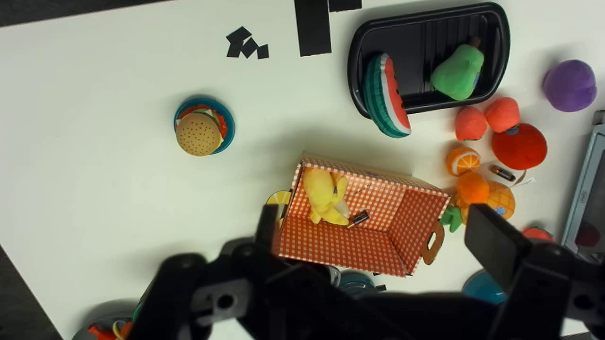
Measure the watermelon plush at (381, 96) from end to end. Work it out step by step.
Real size ≈ 12.2 cm
Endpoints: (372, 59), (393, 137)
Size in the image = sqrt((393 - 372)^2 + (137 - 59)^2) = 81 px
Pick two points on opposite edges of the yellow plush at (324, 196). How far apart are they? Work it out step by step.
Real size ≈ 6.3 cm
Endpoints: (307, 196), (343, 196)
Size in the image = 343 - 307 = 36 px
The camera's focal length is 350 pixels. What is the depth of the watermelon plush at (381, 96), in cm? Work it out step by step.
Depth = focal length * real size / size in the image = 350 * 12.2 / 81 = 52.7 cm
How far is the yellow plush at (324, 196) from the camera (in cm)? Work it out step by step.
Depth = focal length * real size / size in the image = 350 * 6.3 / 36 = 61.2 cm
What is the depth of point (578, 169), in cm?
68.7
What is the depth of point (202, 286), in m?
0.106
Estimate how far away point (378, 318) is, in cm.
7.6
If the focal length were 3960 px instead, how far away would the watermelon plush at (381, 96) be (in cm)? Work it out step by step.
Depth = focal length * real size / size in the image = 3960 * 12.2 / 81 = 596.4 cm
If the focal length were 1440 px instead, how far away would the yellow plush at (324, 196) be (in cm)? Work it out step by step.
Depth = focal length * real size / size in the image = 1440 * 6.3 / 36 = 252.0 cm
